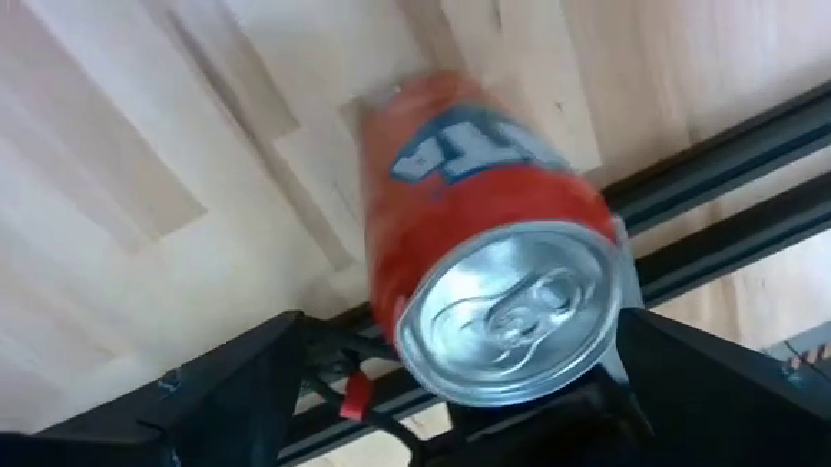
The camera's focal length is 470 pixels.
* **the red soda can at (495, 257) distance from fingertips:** 2.1 cm
